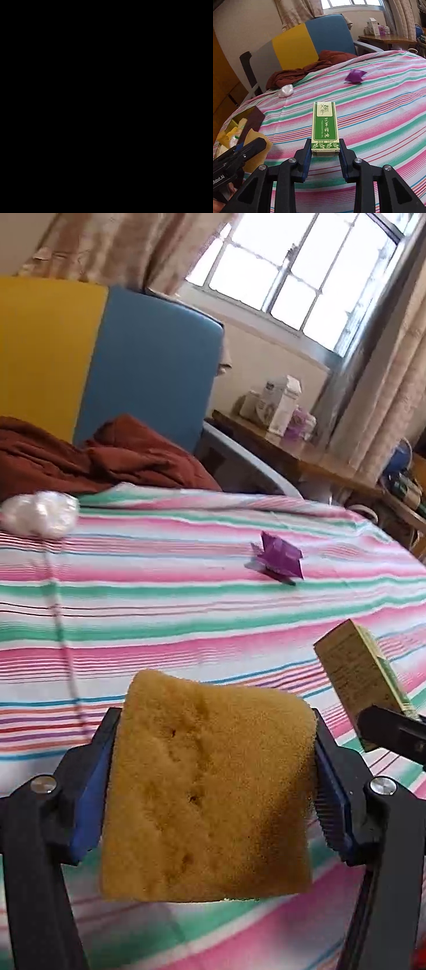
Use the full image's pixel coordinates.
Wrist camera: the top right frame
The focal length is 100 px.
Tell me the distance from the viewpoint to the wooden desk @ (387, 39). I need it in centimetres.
~57.0 cm
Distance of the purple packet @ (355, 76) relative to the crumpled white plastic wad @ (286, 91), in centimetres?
~23.8 cm
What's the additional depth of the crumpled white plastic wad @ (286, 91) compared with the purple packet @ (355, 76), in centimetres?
~8.0 cm
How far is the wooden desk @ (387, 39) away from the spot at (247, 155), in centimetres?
~104.4 cm
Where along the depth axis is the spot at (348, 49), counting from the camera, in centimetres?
~81.2 cm
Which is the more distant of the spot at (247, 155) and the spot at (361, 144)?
The spot at (361, 144)
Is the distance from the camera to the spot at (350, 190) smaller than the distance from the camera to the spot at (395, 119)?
Yes
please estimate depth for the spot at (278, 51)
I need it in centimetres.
~83.8 cm
